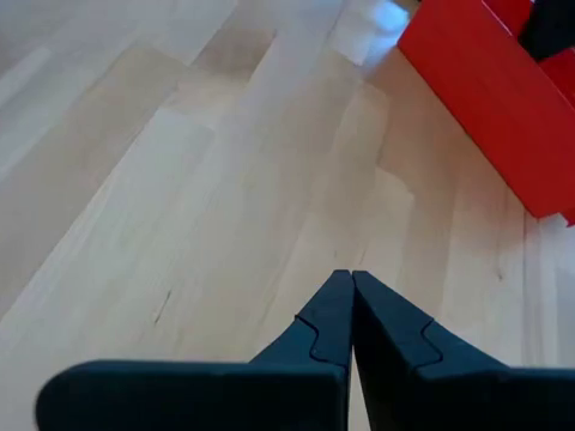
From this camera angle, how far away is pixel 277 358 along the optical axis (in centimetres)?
6.0

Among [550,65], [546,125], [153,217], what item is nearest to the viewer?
[153,217]

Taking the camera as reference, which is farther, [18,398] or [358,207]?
[358,207]

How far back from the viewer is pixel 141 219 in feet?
0.87

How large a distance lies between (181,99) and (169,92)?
0.035 feet

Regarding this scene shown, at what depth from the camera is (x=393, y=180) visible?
366mm

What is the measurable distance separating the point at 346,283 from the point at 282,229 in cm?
20.9

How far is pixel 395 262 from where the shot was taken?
32.8 centimetres

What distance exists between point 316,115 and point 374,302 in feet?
0.99

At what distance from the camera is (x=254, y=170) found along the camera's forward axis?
1.030 ft

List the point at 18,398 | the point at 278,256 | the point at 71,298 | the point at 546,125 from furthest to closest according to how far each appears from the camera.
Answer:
the point at 546,125 > the point at 278,256 > the point at 71,298 > the point at 18,398

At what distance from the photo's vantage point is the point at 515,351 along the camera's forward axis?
13.29 inches

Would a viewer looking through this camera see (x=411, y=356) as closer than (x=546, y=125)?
Yes

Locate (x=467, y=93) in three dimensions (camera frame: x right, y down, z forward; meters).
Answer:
(0.199, -0.134, 0.418)

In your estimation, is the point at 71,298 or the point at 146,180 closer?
the point at 71,298

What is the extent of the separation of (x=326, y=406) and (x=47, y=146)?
0.29 metres

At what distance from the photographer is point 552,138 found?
37.8cm

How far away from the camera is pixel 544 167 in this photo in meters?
0.40

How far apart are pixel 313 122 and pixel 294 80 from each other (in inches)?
1.89

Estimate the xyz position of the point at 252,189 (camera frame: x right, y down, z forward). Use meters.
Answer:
(-0.027, -0.020, 0.306)

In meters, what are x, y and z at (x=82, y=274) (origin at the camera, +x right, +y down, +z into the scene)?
(-0.125, 0.036, 0.239)

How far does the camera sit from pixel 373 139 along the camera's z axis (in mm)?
378

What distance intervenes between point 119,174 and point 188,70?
0.378ft
